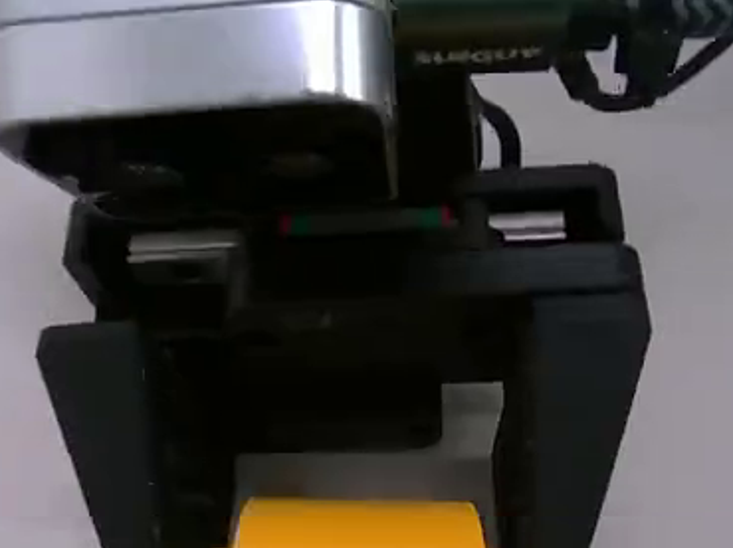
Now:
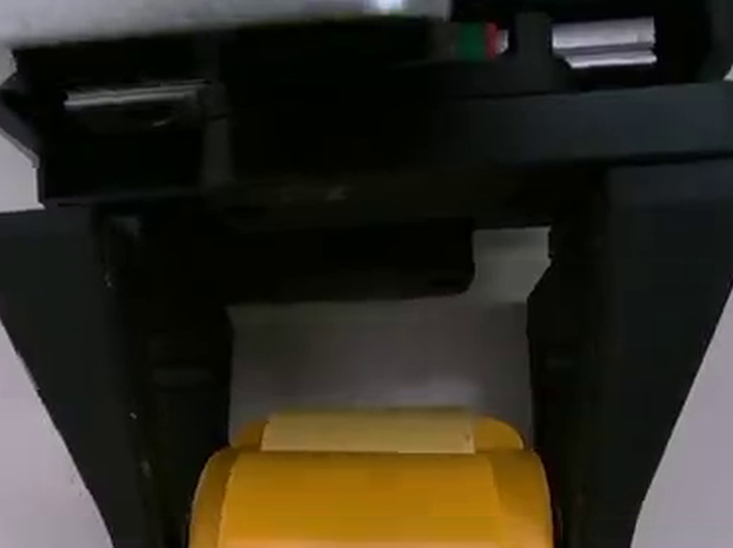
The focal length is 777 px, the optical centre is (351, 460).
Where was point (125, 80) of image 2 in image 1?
[179, 242]
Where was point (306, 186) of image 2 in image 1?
[300, 311]
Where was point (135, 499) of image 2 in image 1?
out of view
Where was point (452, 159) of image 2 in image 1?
[404, 293]
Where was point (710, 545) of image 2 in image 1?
out of view
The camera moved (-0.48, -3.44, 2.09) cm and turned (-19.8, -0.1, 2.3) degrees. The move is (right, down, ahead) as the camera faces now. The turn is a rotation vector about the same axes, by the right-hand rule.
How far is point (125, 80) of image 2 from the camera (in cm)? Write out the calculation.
Same point in image 1: (179, 242)
Lens distortion: small
With the camera's turn undone = (179, 242) rotated by (19.8, 0.1, -2.3) degrees = (133, -84)
Parallax in y = -84 - 80 = -164 px
Pixels from centre = -84 - 460 = -544 px
Depth = (focal length * move down - pixels from centre * move ahead) / parallax = (777 * (-3.44) - (-544) * 2.09) / (-164) = (-2672.88 - (-1136.96)) / (-164) = -1535.92 / (-164) = 9.4 cm
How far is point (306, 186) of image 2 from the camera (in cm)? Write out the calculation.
Same point in image 1: (300, 311)
Lens distortion: small
With the camera's turn undone = (300, 311) rotated by (19.8, 0.1, -2.3) degrees = (282, 2)
Parallax in y = 2 - 186 = -184 px
Pixels from centre = 2 - 460 = -458 px
Depth = (focal length * move down - pixels from centre * move ahead) / parallax = (777 * (-3.44) - (-458) * 2.09) / (-184) = (-2672.88 - (-957.22)) / (-184) = -1715.66 / (-184) = 9.3 cm
